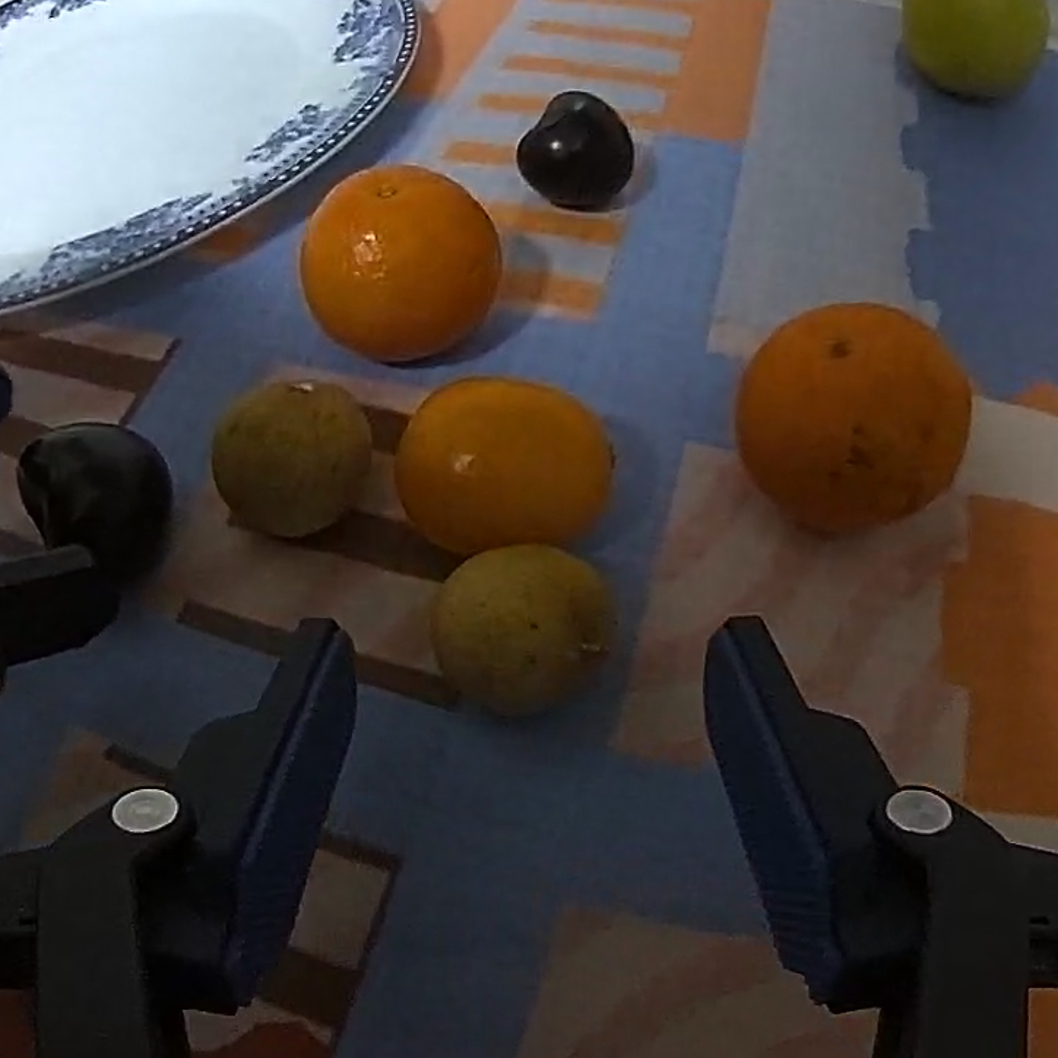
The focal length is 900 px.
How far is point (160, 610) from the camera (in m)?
0.148
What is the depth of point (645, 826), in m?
0.123
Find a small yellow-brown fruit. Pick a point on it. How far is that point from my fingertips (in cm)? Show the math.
Where the fingertips would meet: at (537, 644), depth ~ 12.9 cm
Small yellow-brown fruit: at (525, 627), depth ~ 12.2 cm
Forward = object depth - fingertip depth = 12.2 - 12.9 = -0.7 cm
Right of the fingertips ~ -0.2 cm
Down from the fingertips ~ -0.4 cm
Total distance = sqrt(forward**2 + right**2 + down**2) = sqrt((-0.7)**2 + (-0.2)**2 + (-0.4)**2) = 0.8 cm
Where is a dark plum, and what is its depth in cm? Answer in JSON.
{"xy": [97, 488], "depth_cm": 14.0}
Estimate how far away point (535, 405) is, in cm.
14.3
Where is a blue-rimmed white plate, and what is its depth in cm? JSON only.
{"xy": [108, 123], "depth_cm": 25.2}
